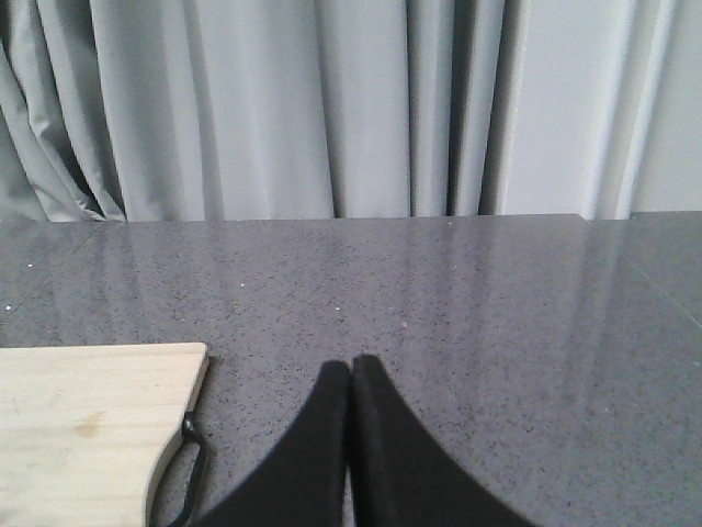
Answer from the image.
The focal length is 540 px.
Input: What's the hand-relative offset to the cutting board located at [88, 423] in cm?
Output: Roughly 18.5 centimeters to the left, 17.5 centimeters down and 21.9 centimeters forward.
